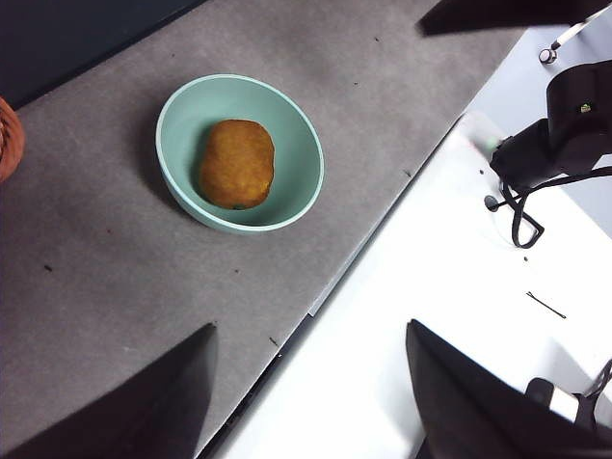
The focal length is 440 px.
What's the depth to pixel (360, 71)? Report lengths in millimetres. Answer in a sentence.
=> The image puts pixel (360, 71) at a depth of 458 mm.
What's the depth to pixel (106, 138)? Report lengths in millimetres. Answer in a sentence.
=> The image puts pixel (106, 138) at a depth of 326 mm.
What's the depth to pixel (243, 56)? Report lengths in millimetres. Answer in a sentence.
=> The image puts pixel (243, 56) at a depth of 402 mm.
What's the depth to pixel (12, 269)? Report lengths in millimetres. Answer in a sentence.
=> The image puts pixel (12, 269) at a depth of 275 mm.
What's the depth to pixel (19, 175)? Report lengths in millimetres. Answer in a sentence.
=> The image puts pixel (19, 175) at a depth of 293 mm.
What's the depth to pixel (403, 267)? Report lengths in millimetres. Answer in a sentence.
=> The image puts pixel (403, 267) at a depth of 400 mm.
